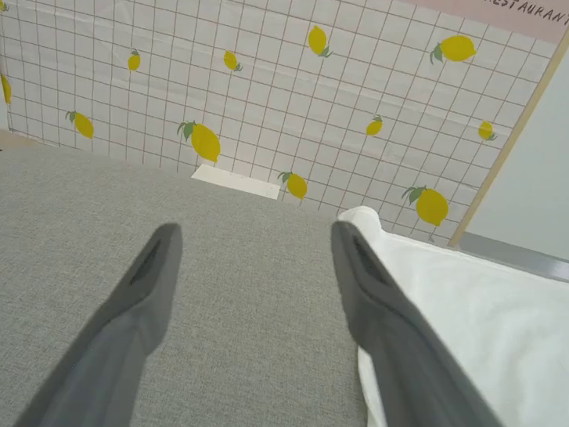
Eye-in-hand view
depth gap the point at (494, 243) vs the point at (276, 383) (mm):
968
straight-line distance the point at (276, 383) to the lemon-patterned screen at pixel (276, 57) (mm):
764
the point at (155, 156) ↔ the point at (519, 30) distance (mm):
876
